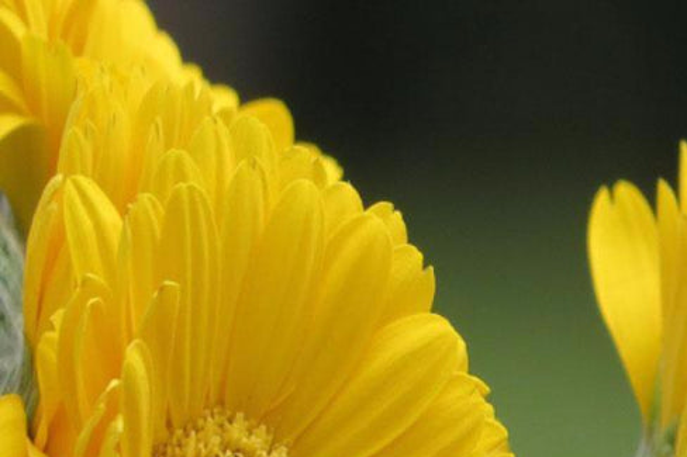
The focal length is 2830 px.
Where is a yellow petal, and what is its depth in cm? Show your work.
Pixel: (276, 300)
Edge pixels: (248, 412), (307, 182)
Apparent span = √((307 − 248)² + (412 − 182)²) = 237 px
True span ≈ 2.5 cm
Depth = focal length × true span / apparent span = 2830 × 2.5 / 237 = 29.9 cm
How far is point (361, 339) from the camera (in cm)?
30.0
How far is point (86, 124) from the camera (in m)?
0.270
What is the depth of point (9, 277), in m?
0.281
